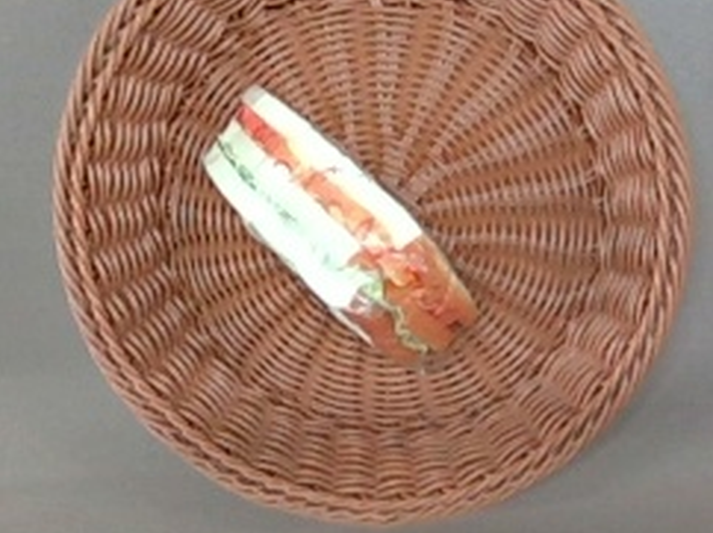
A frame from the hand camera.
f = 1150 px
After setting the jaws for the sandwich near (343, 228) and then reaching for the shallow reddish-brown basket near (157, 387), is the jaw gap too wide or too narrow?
too narrow

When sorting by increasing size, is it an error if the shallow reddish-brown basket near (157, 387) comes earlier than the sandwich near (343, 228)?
yes

